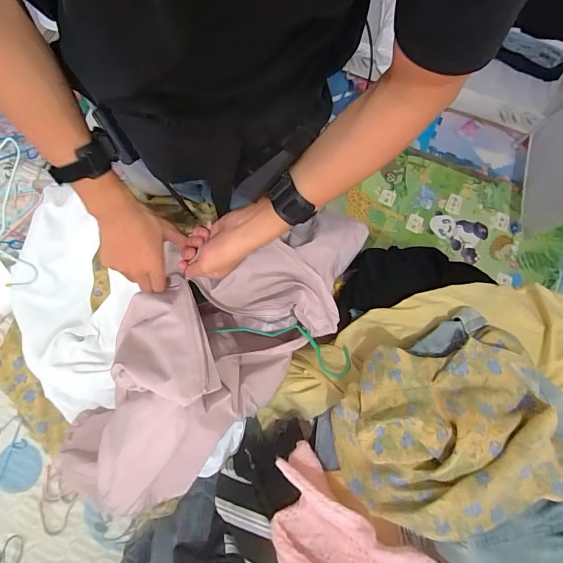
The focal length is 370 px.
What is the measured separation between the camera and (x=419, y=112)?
0.318 metres

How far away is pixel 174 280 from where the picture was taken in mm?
541

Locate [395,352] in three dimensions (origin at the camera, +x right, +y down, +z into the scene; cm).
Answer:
(14.7, 8.9, 49.1)

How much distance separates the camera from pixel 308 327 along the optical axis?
603 millimetres

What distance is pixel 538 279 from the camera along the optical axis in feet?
4.087

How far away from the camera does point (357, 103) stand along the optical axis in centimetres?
35.2

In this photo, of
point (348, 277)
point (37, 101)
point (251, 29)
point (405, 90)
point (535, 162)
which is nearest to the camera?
point (251, 29)

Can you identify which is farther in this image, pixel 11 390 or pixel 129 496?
pixel 11 390

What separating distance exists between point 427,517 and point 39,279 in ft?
2.538

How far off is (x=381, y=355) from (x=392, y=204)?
0.925 metres

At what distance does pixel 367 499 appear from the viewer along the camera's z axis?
1.639 feet

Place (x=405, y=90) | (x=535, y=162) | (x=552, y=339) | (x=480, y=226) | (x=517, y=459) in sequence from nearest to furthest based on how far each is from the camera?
(x=405, y=90), (x=517, y=459), (x=552, y=339), (x=535, y=162), (x=480, y=226)

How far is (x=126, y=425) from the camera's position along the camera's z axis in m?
0.539

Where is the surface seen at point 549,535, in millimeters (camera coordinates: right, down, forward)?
(308, 290, 461)

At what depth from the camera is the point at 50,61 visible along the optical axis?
341 mm

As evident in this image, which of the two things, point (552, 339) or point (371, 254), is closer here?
point (552, 339)

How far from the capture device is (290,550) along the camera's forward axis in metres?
0.536

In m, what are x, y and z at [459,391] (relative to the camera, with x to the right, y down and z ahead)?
(0.213, 0.129, 0.463)

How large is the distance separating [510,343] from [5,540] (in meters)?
0.966

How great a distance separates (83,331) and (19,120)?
0.476 metres

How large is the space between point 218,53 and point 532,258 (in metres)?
1.344

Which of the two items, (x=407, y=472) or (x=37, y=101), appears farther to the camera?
(x=407, y=472)

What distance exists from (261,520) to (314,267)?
38.4cm
